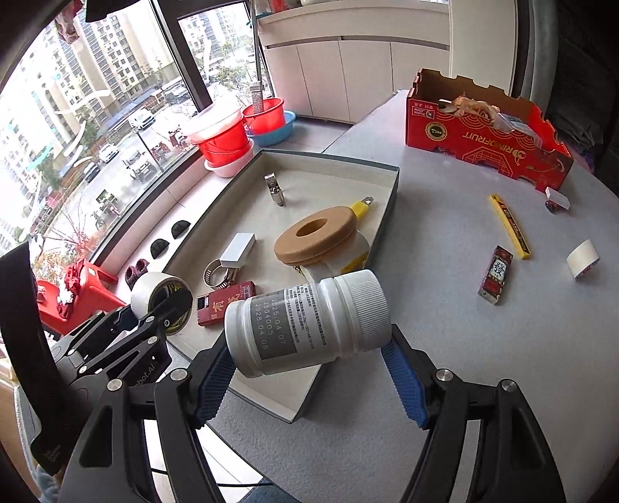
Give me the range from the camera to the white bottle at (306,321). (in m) 0.09 m
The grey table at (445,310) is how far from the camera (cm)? 20 cm
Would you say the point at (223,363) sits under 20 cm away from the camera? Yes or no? Yes
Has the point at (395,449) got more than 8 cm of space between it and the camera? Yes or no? Yes
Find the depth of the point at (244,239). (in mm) 262 mm
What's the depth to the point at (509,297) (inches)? 7 in
